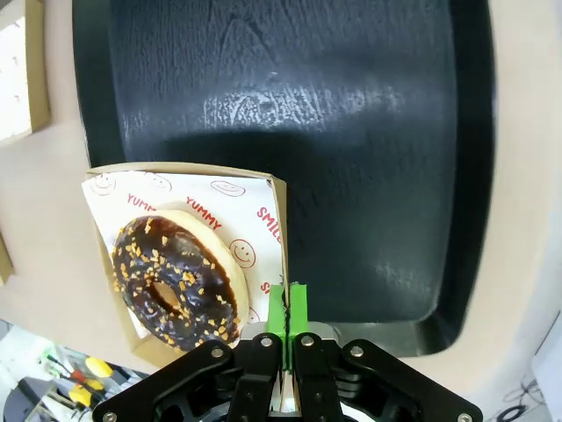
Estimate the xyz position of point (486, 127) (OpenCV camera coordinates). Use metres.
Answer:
(0.126, -0.056, 0.162)

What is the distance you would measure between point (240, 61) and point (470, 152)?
0.163 meters

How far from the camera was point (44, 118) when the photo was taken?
0.234m

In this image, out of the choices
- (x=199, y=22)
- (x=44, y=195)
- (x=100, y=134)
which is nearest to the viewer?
(x=199, y=22)

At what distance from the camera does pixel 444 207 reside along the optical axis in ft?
0.677

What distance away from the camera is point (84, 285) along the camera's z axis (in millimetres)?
318

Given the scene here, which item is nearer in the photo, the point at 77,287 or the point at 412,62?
the point at 412,62

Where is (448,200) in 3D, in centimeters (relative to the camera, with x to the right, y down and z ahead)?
(11.7, -1.2, 20.4)

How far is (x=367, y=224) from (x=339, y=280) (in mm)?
51

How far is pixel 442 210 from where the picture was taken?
0.207m

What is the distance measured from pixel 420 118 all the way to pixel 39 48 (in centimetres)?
33.5

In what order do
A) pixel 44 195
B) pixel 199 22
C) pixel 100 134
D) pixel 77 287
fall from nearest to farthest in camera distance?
pixel 199 22 < pixel 100 134 < pixel 44 195 < pixel 77 287

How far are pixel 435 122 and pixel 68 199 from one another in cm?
33.1

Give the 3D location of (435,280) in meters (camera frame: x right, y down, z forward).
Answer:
(0.122, 0.050, 0.230)

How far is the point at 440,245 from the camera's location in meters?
0.218

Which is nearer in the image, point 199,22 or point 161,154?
point 199,22

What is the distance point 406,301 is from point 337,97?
6.55 inches

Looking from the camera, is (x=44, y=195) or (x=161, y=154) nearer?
(x=161, y=154)

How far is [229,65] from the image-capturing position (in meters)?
0.195

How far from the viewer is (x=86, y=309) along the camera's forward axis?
0.336m

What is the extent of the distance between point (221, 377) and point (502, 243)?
0.750 ft

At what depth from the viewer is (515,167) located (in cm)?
18.7

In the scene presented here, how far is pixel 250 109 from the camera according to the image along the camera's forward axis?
0.204m
